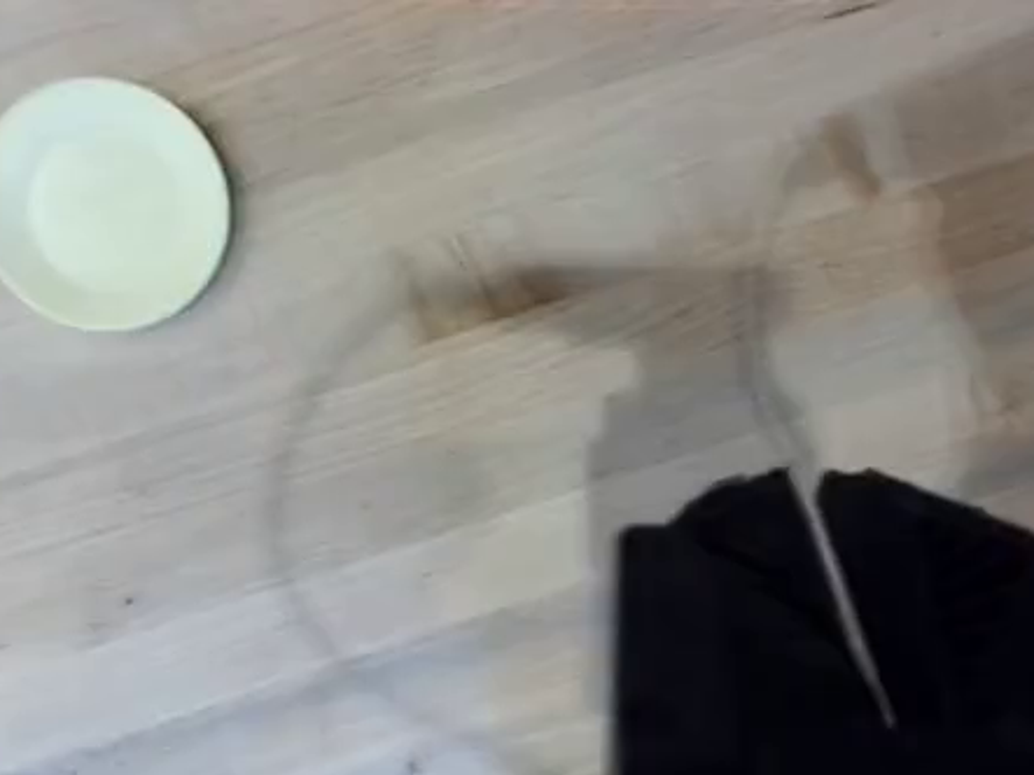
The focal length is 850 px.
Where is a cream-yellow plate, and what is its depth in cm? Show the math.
Pixel: (101, 201)
Edge pixels: (103, 78), (103, 332)
Size in the image = 332 - 78 = 254 px
Physical size ≈ 11.7 cm
Distance from the camera = focal length · physical size / size in the image = 850 · 11.7 / 254 = 39.2 cm
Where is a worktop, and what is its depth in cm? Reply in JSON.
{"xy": [575, 213], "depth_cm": 41.2}
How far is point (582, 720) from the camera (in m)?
0.432
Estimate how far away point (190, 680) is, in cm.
42.0
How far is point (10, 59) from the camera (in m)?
0.393
